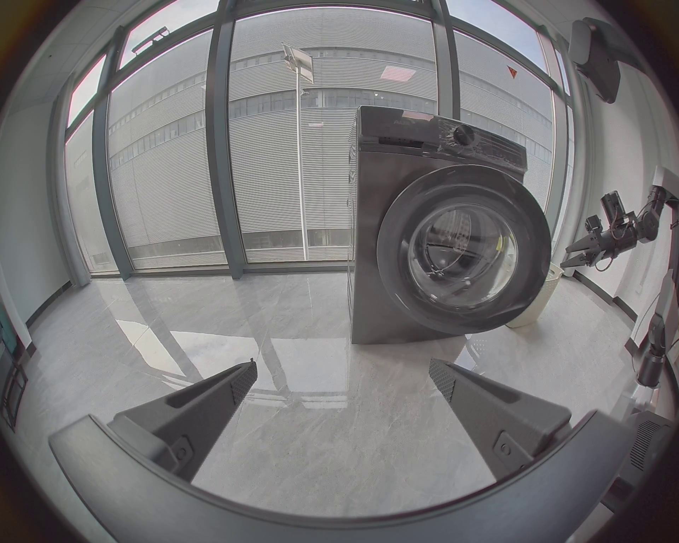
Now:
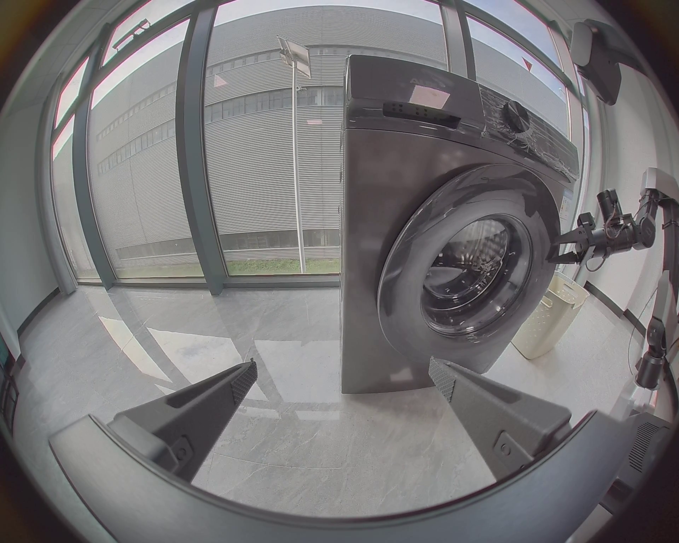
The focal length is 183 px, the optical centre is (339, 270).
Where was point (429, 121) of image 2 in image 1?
[406, 145]
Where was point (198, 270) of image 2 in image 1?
[220, 257]
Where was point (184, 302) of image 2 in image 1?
[206, 285]
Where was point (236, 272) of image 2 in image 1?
[254, 259]
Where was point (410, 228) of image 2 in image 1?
[395, 207]
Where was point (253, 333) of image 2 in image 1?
[274, 305]
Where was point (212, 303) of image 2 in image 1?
[232, 286]
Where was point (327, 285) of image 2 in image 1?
[337, 269]
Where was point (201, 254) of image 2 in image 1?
[225, 240]
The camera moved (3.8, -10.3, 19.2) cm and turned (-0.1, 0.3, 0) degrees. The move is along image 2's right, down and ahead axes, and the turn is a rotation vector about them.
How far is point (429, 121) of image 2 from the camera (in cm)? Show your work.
Same point in image 1: (406, 145)
Lens distortion: too large to triangulate
Depth by eye ≈ 20.0 cm
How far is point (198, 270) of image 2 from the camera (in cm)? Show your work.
Same point in image 1: (220, 257)
Lens distortion: too large to triangulate
Depth by eye ≈ 112.7 cm
